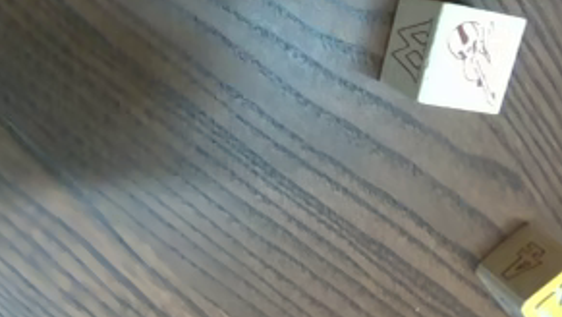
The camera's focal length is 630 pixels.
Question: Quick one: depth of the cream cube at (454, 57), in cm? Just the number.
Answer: 19.3

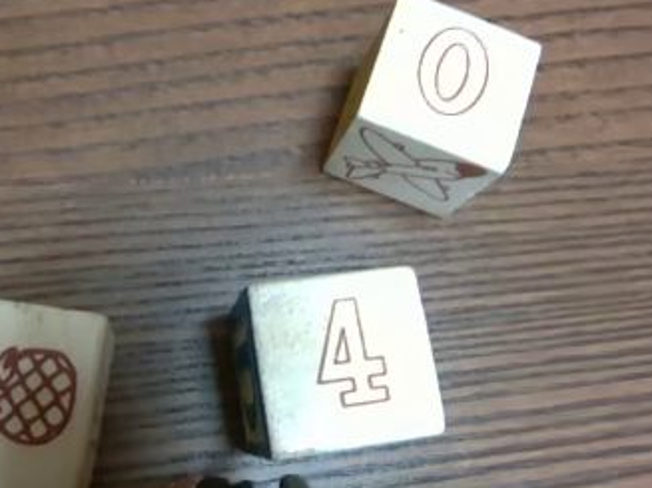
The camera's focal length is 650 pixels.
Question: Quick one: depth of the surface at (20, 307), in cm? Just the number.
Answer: 9.9

